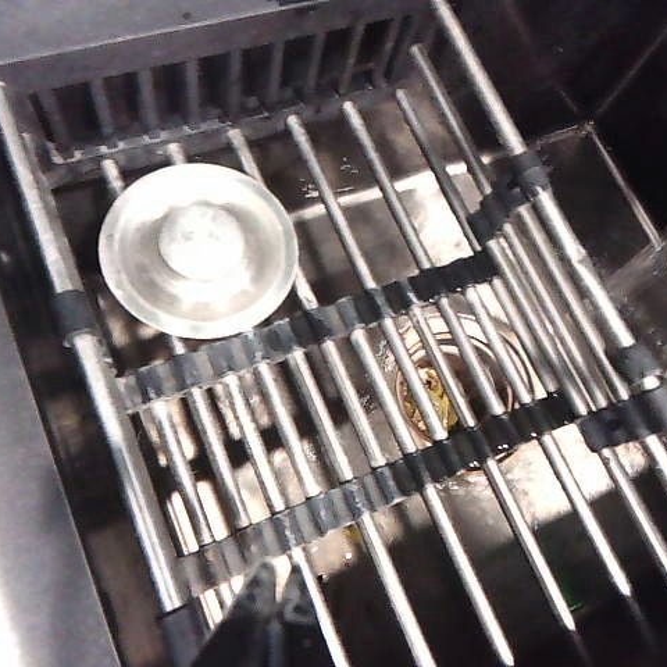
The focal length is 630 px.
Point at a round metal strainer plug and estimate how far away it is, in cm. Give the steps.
Location: (198, 249)
Edge pixels: (99, 251), (296, 251)
Apparent span = 296 − 99 = 197 px
True span ≈ 8.6 cm
Distance = focal length × true span / apparent span = 630 × 8.6 / 197 = 27.5 cm
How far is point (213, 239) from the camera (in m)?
0.28
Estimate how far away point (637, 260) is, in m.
0.50
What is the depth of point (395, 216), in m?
0.33
